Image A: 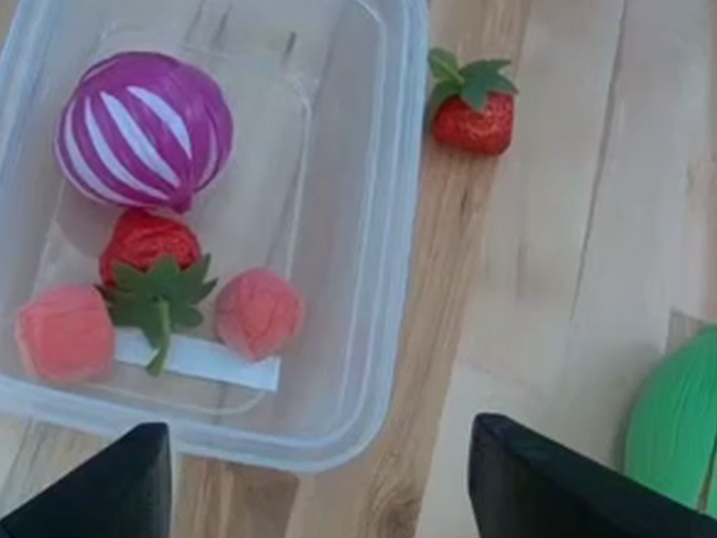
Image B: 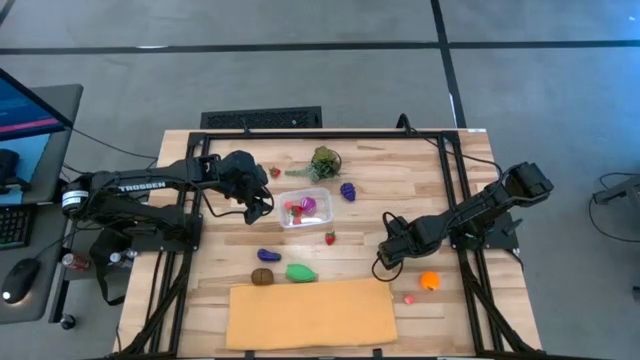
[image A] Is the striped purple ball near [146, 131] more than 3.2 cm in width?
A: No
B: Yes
B
